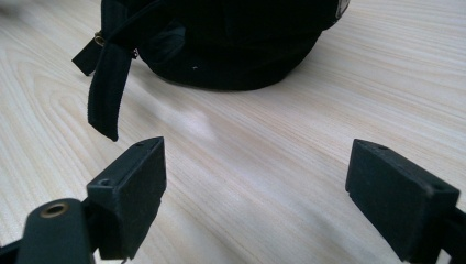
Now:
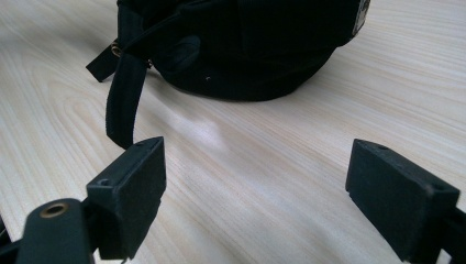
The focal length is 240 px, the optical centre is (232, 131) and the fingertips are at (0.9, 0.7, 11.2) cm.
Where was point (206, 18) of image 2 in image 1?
[187, 3]
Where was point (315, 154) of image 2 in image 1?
[303, 140]
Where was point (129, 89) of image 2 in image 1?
[112, 79]
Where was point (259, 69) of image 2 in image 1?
[246, 57]
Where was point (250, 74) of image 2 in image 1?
[236, 62]
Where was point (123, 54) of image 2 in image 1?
[107, 44]
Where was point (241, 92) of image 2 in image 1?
[228, 82]
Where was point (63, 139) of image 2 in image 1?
[49, 132]
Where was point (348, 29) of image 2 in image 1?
[332, 11]
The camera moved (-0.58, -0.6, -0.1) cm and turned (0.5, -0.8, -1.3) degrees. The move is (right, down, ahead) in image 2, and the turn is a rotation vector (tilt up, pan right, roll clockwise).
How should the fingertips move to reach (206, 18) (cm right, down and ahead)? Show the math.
Match in image 1: (187, 3)
Lens distortion: small
Without the rotation = (187, 3) rotated by (-0.5, 0.8, 1.3) degrees = (194, 5)
Shift in y = 5 − 18 = -13 px
Pixels from centre = 5 − 131 = -126 px
Depth = (focal length × move down − pixels from centre × move ahead) ÷ shift = (240 × (-0.6) − (-126) × (-0.1)) ÷ (-13) = (-144 − 12.6) ÷ (-13) = -156.6 ÷ (-13) = 12.0 cm
Right of the camera = (x − centre x) × depth ÷ focal length = (206 − 232) × 12.0 ÷ 240 = -1.3 cm
Down from the camera = (y − centre y) × depth ÷ focal length = (18 − 131) × 12.0 ÷ 240 = -5.7 cm
From the fingertips = (right, down, depth) − fingertips = (-1.3, -5.7, 12.0) − (0.9, 0.7, 11.2) = (-2.2, -6.4, 0.8) cm
Would the fingertips close on that exact spot? no
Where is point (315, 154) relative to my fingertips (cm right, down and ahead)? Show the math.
Match in image 1: (303, 140)
Lens distortion: small
Without the rotation = (303, 140) rotated by (-0.5, 0.8, 1.3) degrees = (306, 144)
Shift in y = 144 − 154 = -10 px
Pixels from centre = 144 − 131 = 13 px
Depth = (focal length × move down − pixels from centre × move ahead) ÷ shift = (240 × (-0.6) − 13 × (-0.1)) ÷ (-10) = (-144 − (-1.3)) ÷ (-10) = -142.7 ÷ (-10) = 14.3 cm
Right of the camera = (x − centre x) × depth ÷ focal length = (315 − 232) × 14.3 ÷ 240 = 4.9 cm
Down from the camera = (y − centre y) × depth ÷ focal length = (154 − 131) × 14.3 ÷ 240 = 1.4 cm
From the fingertips = (right, down, depth) − fingertips = (4.9, 1.4, 14.3) − (0.9, 0.7, 11.2) = (4.0, 0.7, 3.1) cm
Would the fingertips close on that exact spot? no
